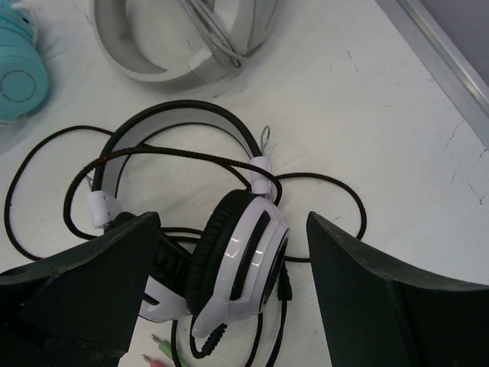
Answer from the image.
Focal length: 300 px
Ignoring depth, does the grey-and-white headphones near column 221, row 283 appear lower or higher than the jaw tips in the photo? lower
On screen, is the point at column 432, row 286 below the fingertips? yes
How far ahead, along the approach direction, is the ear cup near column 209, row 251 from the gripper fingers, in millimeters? 8 millimeters
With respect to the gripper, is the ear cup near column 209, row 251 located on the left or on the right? left
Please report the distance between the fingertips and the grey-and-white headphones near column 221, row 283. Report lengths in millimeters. 60 millimeters
